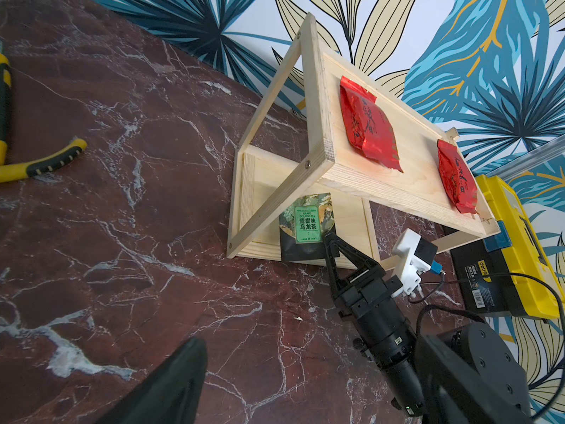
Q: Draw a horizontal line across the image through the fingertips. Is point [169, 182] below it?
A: No.
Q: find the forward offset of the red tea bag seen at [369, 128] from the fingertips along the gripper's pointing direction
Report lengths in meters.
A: 0.169 meters or so.
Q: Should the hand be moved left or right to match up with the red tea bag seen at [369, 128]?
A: That's right.
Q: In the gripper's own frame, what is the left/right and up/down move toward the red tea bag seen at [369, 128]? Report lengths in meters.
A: It's 0.055 meters to the right and 0.052 meters up.
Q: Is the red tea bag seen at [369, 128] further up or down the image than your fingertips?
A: The red tea bag seen at [369, 128] is further up in the image.
